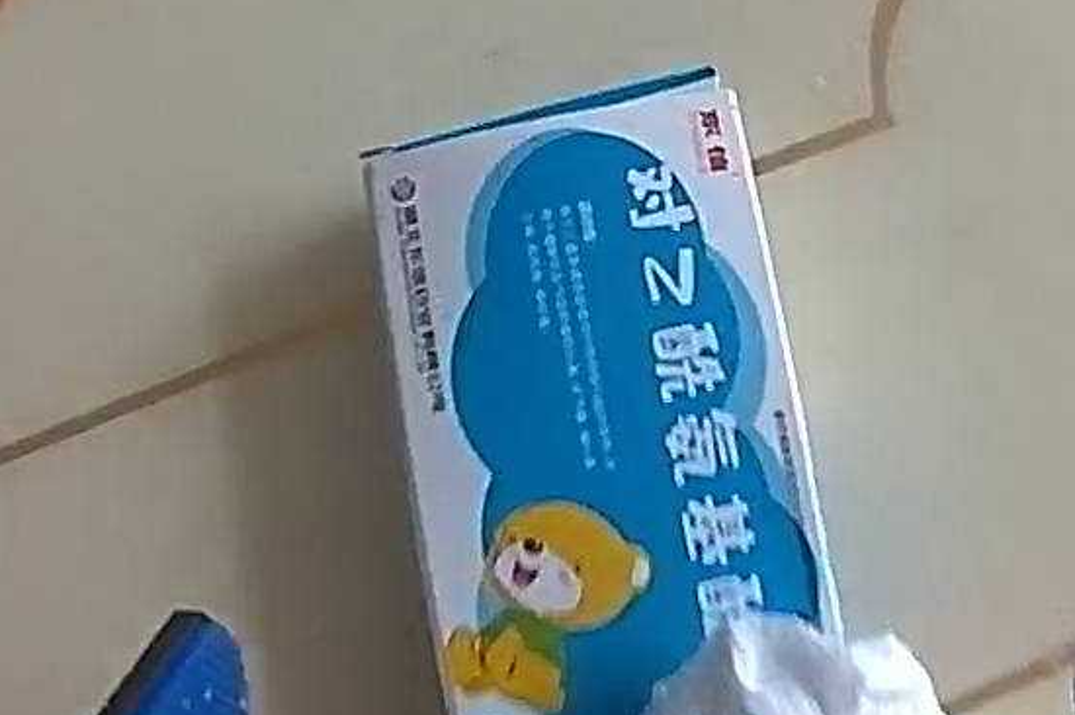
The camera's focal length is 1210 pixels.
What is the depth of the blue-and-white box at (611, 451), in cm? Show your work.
Actual size ≈ 6.0 cm
Edge pixels: (411, 489), (800, 417)
Apparent size = √((800 − 411)² + (489 − 417)²) = 396 px
Depth = focal length × actual size / apparent size = 1210 × 6.0 / 396 = 18.3 cm
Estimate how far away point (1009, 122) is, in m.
0.213
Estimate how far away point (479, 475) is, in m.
0.180
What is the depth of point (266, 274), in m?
0.209
